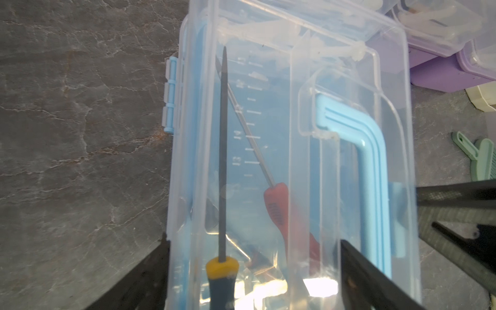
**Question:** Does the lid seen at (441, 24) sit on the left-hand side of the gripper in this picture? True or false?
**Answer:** false

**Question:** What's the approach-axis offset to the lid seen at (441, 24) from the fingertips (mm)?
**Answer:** approximately 180 mm

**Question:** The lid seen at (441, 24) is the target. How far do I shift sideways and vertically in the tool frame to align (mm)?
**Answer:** 224 mm to the right, then 122 mm up

